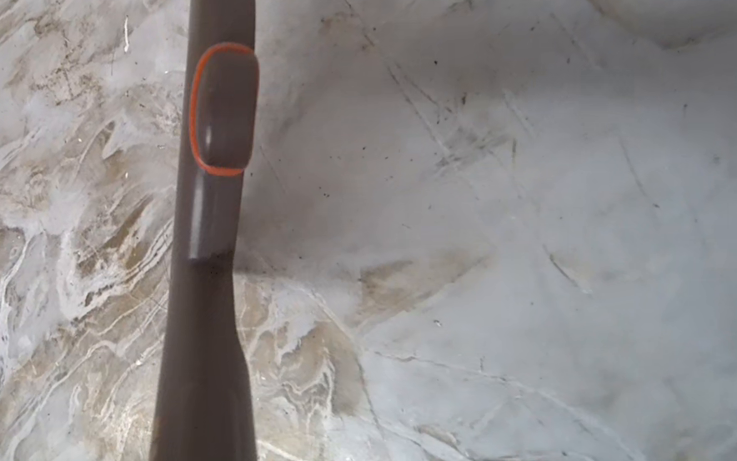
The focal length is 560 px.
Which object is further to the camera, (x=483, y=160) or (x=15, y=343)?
(x=15, y=343)

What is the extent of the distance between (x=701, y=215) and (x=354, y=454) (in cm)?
17.0

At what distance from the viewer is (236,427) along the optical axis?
0.332 ft

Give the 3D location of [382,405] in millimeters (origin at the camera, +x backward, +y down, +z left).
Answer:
(-284, 79, -4)

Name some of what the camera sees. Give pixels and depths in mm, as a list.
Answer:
- brush (217,112): 135 mm

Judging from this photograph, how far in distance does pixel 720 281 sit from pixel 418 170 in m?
0.117

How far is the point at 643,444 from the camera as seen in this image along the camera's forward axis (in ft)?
0.884

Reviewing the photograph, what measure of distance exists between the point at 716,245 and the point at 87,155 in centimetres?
30.1

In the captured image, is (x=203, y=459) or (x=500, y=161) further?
(x=500, y=161)

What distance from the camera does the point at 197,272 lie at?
0.143m

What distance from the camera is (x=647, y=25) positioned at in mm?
271

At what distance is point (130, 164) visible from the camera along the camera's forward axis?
0.306 meters

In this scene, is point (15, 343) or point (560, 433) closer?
point (560, 433)

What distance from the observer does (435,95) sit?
0.282 m

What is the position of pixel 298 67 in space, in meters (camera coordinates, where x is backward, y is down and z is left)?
(-0.291, -0.077, 0.038)

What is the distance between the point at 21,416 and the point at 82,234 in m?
0.123

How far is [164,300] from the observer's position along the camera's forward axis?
0.301 meters

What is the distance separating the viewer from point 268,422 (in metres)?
0.292
